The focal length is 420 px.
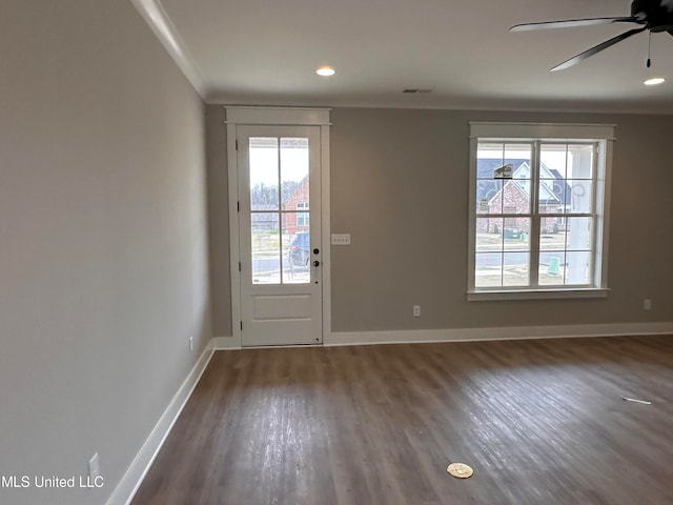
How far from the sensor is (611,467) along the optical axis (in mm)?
2309

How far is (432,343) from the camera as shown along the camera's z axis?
4598 millimetres

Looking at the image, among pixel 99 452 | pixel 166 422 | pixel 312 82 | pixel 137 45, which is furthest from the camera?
pixel 312 82

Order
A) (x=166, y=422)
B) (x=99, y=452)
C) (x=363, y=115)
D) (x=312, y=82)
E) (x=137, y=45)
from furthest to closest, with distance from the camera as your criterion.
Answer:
1. (x=363, y=115)
2. (x=312, y=82)
3. (x=166, y=422)
4. (x=137, y=45)
5. (x=99, y=452)

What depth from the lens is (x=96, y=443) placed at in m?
1.71

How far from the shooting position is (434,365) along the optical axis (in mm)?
3910

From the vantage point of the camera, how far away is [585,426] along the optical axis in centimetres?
276

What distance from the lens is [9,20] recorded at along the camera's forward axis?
1.19 meters

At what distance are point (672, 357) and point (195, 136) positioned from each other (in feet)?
16.6

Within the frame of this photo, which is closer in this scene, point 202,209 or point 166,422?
point 166,422

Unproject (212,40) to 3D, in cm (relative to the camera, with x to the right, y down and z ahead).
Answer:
(-83, -143, 280)

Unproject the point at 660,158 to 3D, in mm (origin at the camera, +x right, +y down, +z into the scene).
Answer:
(3752, -1089, 4801)

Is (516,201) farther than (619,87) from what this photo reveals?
Yes

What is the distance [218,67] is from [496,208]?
10.7ft

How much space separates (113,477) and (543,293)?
4.50 metres

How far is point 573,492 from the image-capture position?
2.10 metres

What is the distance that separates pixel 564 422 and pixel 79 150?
3.21m

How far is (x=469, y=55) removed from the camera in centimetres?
310

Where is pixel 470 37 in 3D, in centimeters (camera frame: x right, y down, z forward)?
(89, -143, 276)

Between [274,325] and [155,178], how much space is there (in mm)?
2368

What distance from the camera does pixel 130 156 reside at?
2.12m

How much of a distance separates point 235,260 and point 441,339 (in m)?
2.44

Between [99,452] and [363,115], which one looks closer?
[99,452]
